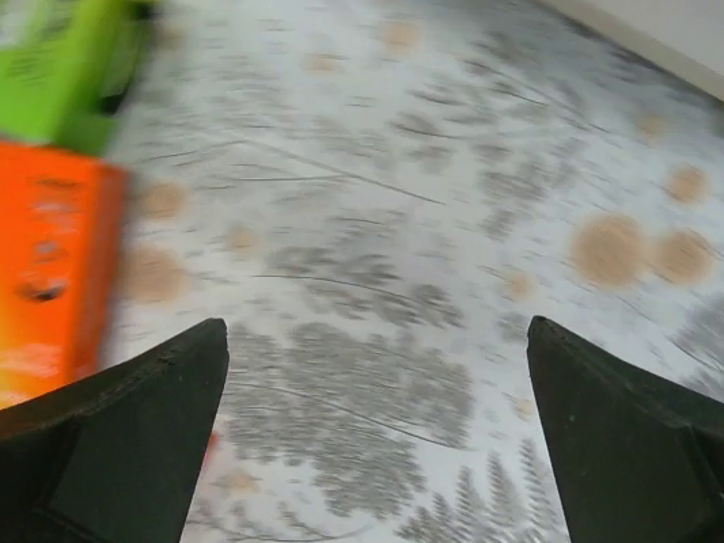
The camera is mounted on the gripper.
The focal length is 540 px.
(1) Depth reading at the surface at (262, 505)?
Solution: 292 mm
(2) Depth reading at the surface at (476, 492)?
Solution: 291 mm
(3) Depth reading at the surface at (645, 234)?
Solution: 276 mm
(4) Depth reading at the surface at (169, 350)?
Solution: 117 mm
